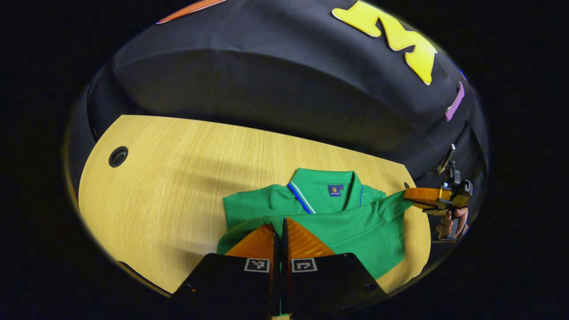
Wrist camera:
| range to the black booth wall at 275,89 | 216mm |
| extra camera distance point 186,111 compared to the green polo shirt at 355,226 | 32mm |
| the wooden table at 178,178 camera depth | 156mm |
| point 366,133 depth estimate | 322mm |
| point 185,78 vs point 382,222 closest | point 185,78 |
